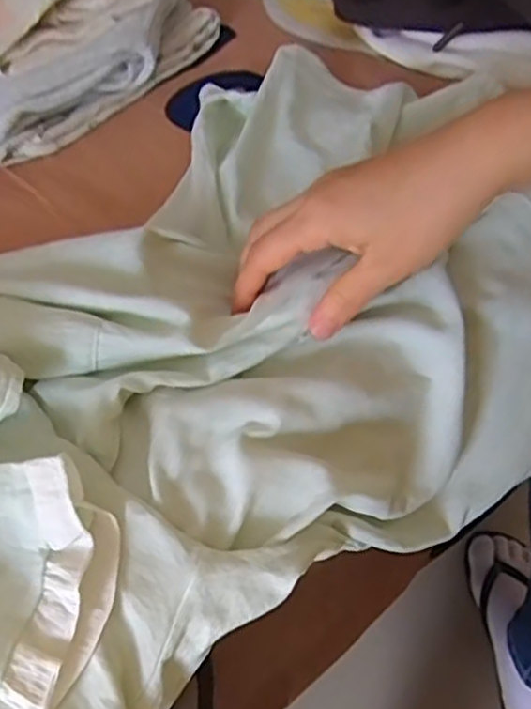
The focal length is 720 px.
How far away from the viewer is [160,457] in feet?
1.226

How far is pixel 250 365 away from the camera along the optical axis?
0.407m

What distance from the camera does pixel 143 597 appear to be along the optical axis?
34.3 cm

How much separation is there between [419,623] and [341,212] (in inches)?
22.74

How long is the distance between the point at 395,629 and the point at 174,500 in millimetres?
522

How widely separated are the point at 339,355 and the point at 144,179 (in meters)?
0.196

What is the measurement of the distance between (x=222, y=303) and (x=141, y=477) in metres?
0.119

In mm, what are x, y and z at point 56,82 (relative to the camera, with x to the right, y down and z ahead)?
(-145, -180, 532)

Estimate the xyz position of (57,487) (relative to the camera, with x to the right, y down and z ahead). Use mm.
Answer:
(-99, 65, 331)

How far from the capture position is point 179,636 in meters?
0.342

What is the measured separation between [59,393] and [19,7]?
0.940 ft

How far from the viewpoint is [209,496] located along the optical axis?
14.82 inches

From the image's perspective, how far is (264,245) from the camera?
0.399 metres

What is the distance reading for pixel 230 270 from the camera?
45.3 centimetres

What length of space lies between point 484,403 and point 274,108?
0.795 feet

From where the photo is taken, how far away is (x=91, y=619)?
33.1 centimetres

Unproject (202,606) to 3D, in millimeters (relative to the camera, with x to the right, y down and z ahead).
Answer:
(-32, 129, 347)

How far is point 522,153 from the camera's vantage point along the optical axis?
0.345m
